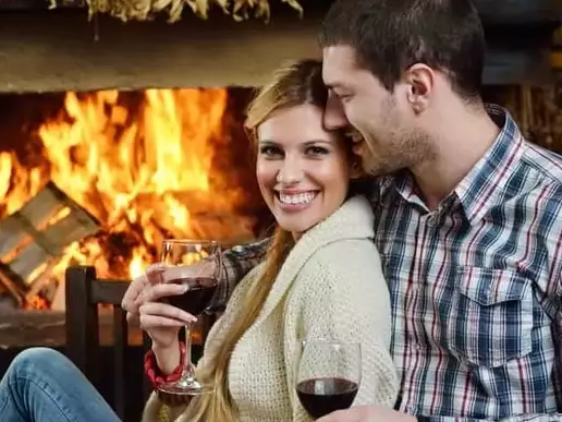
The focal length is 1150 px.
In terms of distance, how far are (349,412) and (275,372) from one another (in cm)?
27

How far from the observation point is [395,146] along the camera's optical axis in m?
1.55

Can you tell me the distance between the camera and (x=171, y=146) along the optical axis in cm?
295

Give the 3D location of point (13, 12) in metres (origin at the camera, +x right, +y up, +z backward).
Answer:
(-0.59, 0.43, -2.52)

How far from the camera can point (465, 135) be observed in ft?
5.13

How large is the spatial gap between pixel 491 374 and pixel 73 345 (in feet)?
2.82

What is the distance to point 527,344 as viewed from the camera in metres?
1.48

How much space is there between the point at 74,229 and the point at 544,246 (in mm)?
1614

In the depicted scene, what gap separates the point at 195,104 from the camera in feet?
9.59

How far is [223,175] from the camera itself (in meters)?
2.96

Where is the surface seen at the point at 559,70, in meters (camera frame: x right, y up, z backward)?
(0.80, 0.41, -3.35)

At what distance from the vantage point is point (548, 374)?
58.5 inches

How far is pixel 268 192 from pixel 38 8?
989 mm

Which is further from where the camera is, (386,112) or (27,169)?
(27,169)

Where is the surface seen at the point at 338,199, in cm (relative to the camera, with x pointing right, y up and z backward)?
(8, 2, -170)

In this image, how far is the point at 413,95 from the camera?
1.53 metres

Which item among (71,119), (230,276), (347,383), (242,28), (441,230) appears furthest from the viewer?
(71,119)

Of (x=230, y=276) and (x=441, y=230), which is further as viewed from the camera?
(x=230, y=276)

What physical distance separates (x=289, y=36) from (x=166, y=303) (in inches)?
36.9

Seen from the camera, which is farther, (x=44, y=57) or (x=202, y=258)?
(x=44, y=57)

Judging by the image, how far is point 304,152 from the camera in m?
1.68

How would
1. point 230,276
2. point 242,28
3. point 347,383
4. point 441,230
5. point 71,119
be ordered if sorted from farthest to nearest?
1. point 71,119
2. point 242,28
3. point 230,276
4. point 441,230
5. point 347,383

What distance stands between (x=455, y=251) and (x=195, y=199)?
56.5 inches
